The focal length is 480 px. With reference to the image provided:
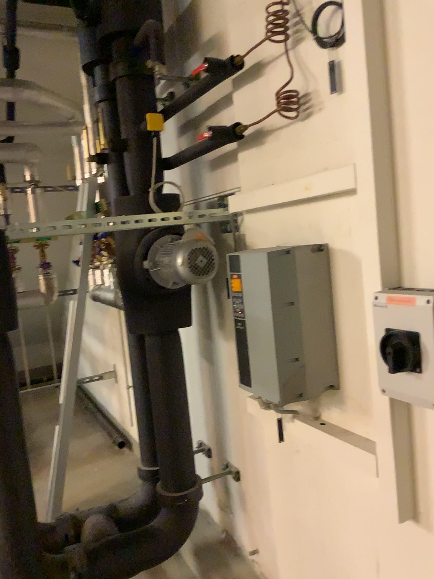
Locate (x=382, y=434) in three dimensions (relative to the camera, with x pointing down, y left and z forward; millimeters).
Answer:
(378, -416, 1201)

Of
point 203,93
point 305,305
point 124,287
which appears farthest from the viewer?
point 124,287

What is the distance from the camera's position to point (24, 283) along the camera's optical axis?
3.43 metres

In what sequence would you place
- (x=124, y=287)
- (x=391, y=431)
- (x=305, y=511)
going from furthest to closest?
(x=124, y=287), (x=305, y=511), (x=391, y=431)

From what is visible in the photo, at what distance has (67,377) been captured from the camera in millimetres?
3408

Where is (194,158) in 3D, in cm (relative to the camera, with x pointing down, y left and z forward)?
(-48, 8, 183)

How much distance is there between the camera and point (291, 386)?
1293 mm

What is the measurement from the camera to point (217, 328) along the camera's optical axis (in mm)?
2174

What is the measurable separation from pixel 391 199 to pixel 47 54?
2.73 metres

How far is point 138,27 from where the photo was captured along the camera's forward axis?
1.73 meters

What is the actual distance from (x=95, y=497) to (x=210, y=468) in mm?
954

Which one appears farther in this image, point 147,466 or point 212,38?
point 147,466

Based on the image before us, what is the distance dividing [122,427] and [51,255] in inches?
68.7

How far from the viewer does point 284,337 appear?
1284 mm

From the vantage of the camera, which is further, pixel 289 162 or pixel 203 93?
pixel 203 93

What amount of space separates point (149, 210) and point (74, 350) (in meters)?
1.91

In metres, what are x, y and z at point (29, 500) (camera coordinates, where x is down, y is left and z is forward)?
(0.78, 0.67, 1.73)

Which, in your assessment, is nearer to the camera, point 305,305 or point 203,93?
point 305,305

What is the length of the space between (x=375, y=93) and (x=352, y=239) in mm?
351

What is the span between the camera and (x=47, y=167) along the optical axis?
3723 mm

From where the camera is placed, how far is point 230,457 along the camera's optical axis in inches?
87.4

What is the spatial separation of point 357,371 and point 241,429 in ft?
3.01

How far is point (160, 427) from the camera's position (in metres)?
2.03
